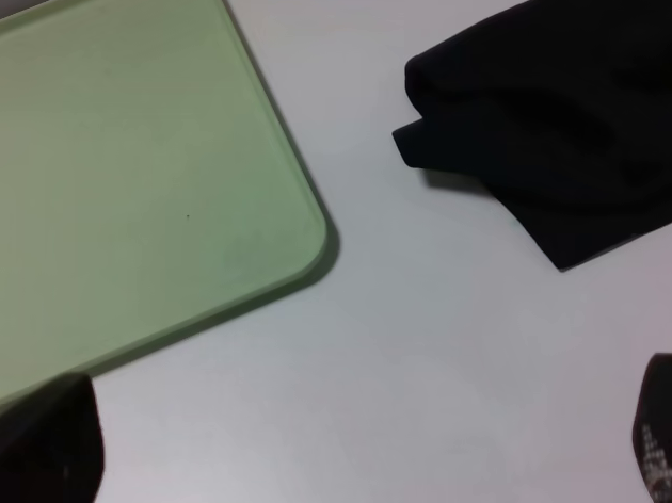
* **depth reading for the point at (x=168, y=129):** 0.48 metres
* **the point at (x=99, y=69) z-depth:** 0.52 metres
* **the point at (x=398, y=382) z-depth:** 0.36 metres
* **true distance the point at (x=329, y=299) to the point at (x=168, y=129):** 0.19 metres
* **the point at (x=396, y=203) depth estimate:** 0.42 metres
* **distance the point at (x=99, y=69) to the point at (x=424, y=196):** 0.29 metres
* **the point at (x=329, y=299) camera distance:** 0.39 metres
